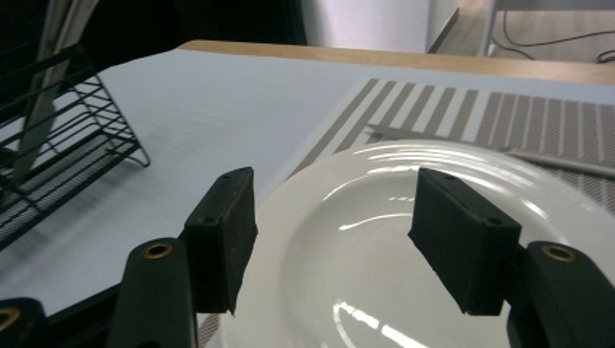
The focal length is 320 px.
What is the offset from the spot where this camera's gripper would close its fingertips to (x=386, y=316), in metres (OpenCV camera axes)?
(0.037, 0.073, 0.067)

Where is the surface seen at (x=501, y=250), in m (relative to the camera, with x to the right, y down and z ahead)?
(0.042, 0.016, 0.067)

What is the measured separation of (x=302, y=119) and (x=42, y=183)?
0.967 ft

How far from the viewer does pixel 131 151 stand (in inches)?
13.11

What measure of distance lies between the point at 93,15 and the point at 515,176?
1.531 m

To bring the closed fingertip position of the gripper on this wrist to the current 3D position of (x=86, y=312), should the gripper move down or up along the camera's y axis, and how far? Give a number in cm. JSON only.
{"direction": "down", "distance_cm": 1.9}

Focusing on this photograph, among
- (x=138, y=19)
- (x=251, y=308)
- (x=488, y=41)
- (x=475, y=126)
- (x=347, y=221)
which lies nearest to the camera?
(x=251, y=308)

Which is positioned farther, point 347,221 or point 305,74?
point 305,74

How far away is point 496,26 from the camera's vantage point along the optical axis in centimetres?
201.2

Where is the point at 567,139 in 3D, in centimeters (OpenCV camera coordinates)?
(22.1, -3.0, 26.4)

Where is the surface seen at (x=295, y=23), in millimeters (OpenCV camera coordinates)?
(-70, -963, 2002)

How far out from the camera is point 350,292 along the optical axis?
0.194m

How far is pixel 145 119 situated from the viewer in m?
0.421

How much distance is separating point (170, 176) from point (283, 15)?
4.461 ft

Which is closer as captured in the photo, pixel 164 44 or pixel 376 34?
pixel 164 44

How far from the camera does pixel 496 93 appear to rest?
0.332 metres

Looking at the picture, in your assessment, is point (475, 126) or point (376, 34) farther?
point (376, 34)

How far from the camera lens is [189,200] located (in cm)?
28.4

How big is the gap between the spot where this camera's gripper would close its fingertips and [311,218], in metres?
0.114

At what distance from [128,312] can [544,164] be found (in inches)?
11.65

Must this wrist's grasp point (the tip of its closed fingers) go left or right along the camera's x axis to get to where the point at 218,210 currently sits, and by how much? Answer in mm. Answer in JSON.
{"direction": "left", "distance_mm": 29}

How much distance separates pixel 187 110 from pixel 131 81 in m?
0.198

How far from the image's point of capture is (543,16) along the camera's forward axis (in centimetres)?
201.7

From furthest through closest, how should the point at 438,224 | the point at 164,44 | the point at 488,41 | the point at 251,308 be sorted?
the point at 488,41
the point at 164,44
the point at 251,308
the point at 438,224

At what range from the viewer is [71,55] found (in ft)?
0.832

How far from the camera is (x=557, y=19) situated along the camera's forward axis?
1950mm

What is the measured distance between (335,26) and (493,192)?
1930 millimetres
